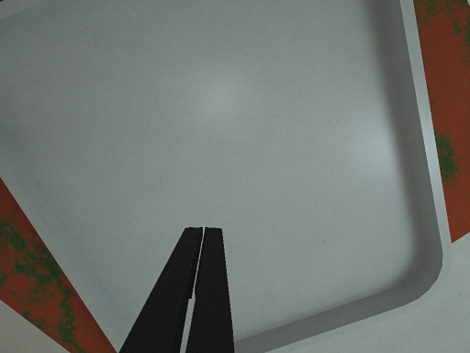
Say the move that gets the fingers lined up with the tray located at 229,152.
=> 0.010 m to the right, then 0.011 m up
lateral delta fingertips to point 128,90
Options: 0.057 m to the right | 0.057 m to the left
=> 0.057 m to the left
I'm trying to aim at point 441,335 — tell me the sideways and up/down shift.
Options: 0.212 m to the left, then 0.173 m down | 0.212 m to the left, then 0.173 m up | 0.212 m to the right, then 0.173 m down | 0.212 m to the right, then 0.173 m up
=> 0.212 m to the right, then 0.173 m down
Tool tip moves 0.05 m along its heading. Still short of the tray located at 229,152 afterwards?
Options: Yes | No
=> Yes
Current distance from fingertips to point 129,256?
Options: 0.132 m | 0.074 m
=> 0.132 m
